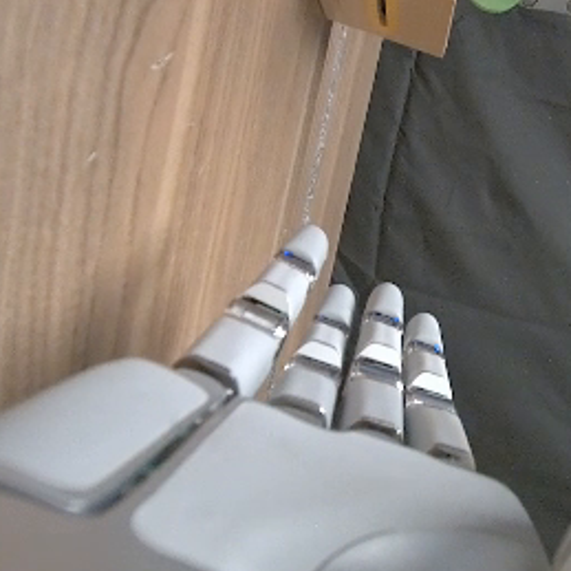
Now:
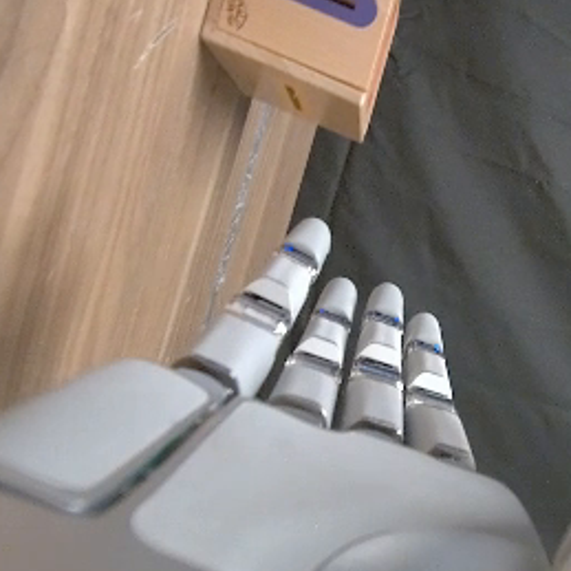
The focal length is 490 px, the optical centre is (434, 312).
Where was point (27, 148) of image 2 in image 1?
[189, 32]
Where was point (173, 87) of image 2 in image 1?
out of view
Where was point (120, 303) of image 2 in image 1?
[241, 214]
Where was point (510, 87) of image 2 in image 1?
[565, 21]
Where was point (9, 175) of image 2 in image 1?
[177, 55]
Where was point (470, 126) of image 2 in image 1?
[526, 66]
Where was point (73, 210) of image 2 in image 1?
[215, 107]
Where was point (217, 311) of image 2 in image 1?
hidden
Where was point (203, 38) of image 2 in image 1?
out of view
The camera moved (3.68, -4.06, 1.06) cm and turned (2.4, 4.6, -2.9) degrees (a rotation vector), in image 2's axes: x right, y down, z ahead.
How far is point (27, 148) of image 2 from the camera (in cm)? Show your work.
Match in image 1: (189, 32)
Lens distortion: small, but non-square pixels can throw off triangulation
Depth by eye ≈ 16.1 cm
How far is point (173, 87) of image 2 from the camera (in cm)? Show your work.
Match in image 1: out of view, so can't triangulate
Depth by eye ≈ 24.3 cm
